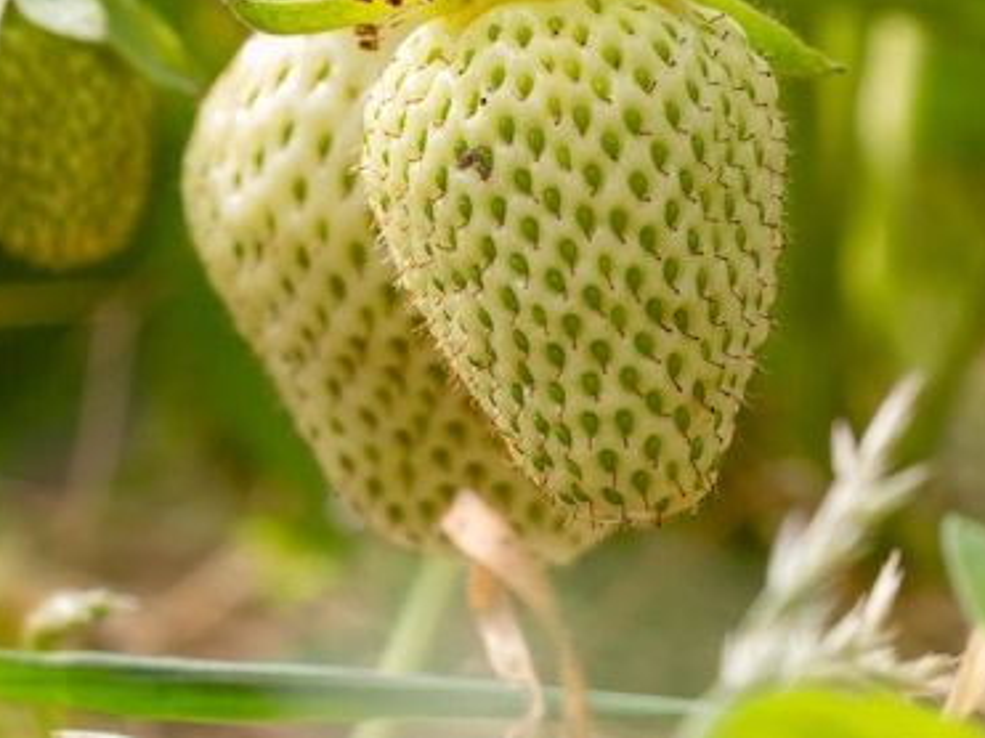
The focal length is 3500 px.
Measure the unripe green strawberry near (338, 298) for me, longest side.
~36 millimetres
Report the point-to-point distance between the small green strawberry near (569, 136) and the unripe green strawberry near (338, 298).
~34 millimetres
Tell me the distance from the camera to the small green strawberry near (569, 136).
~185 millimetres
